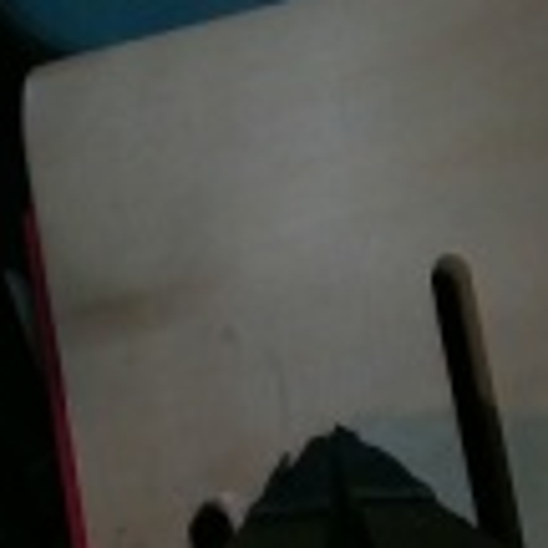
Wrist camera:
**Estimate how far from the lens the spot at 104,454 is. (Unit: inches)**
Approx. 5.3 inches

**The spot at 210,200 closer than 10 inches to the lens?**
Yes

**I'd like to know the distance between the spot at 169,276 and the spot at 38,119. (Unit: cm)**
Approx. 3.1 centimetres

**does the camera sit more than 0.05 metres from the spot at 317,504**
Yes

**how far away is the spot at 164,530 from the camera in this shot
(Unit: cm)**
Approx. 13.3 centimetres

